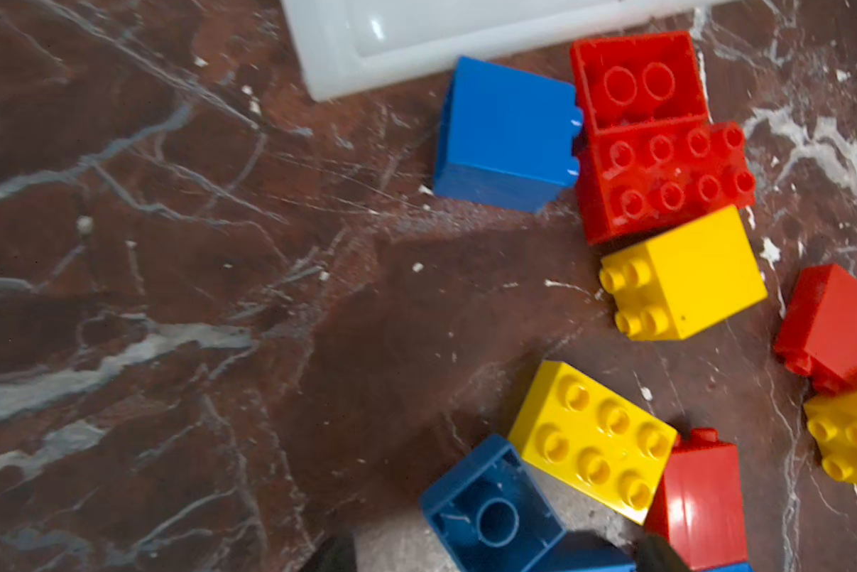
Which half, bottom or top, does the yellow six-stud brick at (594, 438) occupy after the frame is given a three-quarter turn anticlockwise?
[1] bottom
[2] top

1

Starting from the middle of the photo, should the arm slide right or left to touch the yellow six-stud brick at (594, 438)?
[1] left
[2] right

2

